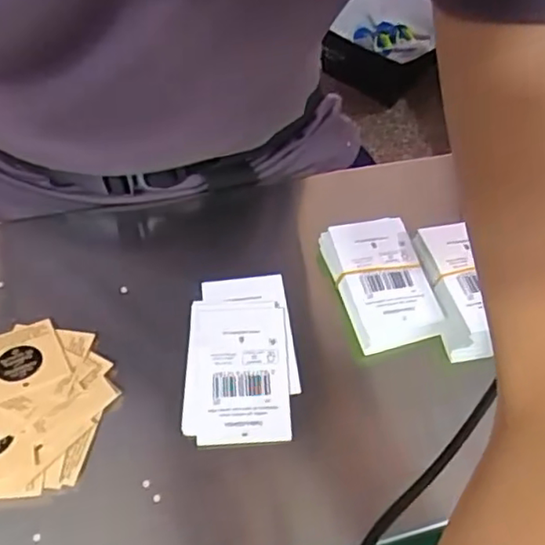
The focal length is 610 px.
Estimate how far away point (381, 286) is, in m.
0.361
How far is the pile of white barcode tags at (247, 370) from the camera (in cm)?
34.2
